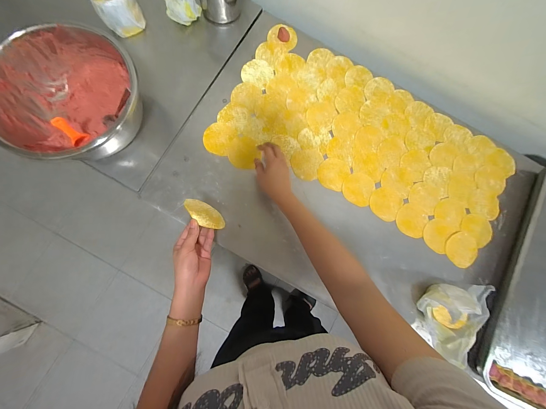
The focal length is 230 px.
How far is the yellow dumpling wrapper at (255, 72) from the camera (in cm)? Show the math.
Endpoints: (243, 65), (272, 77)
Actual size ≈ 8.4 cm
Size in the image = √((272 − 243)² + (77 − 65)²) = 31 px
Distance = focal length × actual size / size in the image = 230 × 8.4 / 31 = 62.3 cm
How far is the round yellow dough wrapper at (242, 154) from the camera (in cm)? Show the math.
Endpoints: (244, 135), (244, 169)
Actual size ≈ 8.3 cm
Size in the image = 169 − 135 = 34 px
Distance = focal length × actual size / size in the image = 230 × 8.3 / 34 = 56.1 cm
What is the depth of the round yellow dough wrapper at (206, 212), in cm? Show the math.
Endpoints: (184, 201), (224, 228)
Actual size ≈ 9.4 cm
Size in the image = √((224 − 184)² + (228 − 201)²) = 48 px
Distance = focal length × actual size / size in the image = 230 × 9.4 / 48 = 45.0 cm
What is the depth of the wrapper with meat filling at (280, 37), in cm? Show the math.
Endpoints: (266, 38), (297, 38)
Actual size ≈ 8.4 cm
Size in the image = 297 − 266 = 31 px
Distance = focal length × actual size / size in the image = 230 × 8.4 / 31 = 62.3 cm
